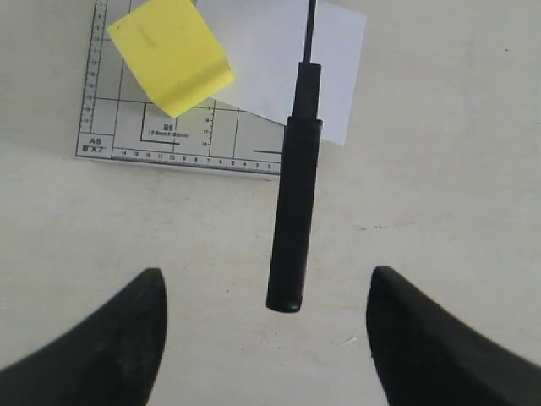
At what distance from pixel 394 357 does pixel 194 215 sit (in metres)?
0.294

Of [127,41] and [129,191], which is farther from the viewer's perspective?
[129,191]

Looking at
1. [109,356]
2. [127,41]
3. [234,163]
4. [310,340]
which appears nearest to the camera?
[109,356]

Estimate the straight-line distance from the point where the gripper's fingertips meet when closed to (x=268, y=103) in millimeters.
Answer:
239

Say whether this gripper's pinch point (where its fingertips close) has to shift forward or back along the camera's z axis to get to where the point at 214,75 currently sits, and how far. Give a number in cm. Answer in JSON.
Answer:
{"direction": "forward", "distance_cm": 18.4}

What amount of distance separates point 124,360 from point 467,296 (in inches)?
13.35

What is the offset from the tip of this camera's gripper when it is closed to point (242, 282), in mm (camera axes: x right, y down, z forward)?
(-23, 54, 249)

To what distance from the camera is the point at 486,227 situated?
1.175 feet

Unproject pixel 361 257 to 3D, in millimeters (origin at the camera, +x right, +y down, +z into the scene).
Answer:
(80, 63, 364)

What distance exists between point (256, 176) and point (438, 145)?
0.161 m

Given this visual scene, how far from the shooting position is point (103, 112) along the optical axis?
34.8 cm

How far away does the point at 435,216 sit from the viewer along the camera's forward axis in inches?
14.23

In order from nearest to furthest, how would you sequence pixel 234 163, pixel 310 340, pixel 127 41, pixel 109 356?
1. pixel 109 356
2. pixel 127 41
3. pixel 234 163
4. pixel 310 340

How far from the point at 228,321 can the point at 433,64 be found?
0.950ft

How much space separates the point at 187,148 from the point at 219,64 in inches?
3.16

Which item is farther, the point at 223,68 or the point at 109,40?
the point at 109,40

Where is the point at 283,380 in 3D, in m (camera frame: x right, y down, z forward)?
(0.012, 0.168, 0.362)

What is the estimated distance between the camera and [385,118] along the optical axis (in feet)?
1.213

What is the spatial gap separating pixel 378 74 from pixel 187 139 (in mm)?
178

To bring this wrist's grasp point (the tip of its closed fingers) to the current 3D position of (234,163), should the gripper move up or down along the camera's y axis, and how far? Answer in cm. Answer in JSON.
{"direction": "up", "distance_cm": 4.9}

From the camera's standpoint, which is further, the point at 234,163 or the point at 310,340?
the point at 310,340

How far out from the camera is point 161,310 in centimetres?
11.1

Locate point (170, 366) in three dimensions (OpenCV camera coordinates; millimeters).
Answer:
(-87, 160, 370)

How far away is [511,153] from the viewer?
0.360 metres

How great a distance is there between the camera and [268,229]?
371 millimetres

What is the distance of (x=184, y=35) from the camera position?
286 mm

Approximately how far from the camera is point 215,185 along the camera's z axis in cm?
37.7
